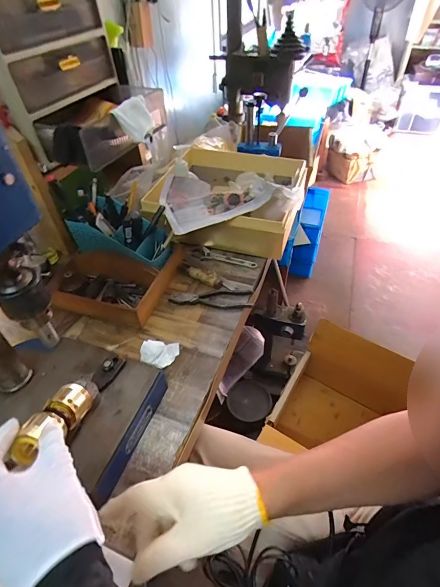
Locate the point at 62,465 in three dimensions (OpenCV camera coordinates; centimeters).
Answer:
(-13.7, 14.9, 28.9)

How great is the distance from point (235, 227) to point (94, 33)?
46.8 centimetres

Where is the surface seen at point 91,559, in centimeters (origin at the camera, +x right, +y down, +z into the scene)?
(-9.3, 19.3, 24.2)

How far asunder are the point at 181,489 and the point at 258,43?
156.8cm

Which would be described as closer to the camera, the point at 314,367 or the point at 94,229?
the point at 94,229

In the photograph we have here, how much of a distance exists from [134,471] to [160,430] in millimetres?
59

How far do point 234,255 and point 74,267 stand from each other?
325 mm

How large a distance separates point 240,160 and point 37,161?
472mm

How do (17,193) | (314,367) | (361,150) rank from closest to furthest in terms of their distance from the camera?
(17,193) < (314,367) < (361,150)

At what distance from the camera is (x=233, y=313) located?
0.609m

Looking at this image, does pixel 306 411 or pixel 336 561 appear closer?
pixel 336 561

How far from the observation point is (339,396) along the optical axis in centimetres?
100.1

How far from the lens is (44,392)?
1.490ft

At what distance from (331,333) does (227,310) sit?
360 mm

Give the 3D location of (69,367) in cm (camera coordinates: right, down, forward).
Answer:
(-21.6, 10.6, 48.0)

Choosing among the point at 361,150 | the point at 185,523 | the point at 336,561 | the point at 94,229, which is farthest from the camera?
the point at 361,150

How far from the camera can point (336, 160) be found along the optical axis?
224.7cm

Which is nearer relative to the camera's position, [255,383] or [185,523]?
[185,523]

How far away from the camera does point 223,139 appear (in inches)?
64.01

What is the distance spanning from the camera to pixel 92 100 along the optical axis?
2.346 feet

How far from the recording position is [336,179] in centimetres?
236.1

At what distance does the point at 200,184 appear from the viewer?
731 mm

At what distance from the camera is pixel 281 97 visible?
58.74 inches
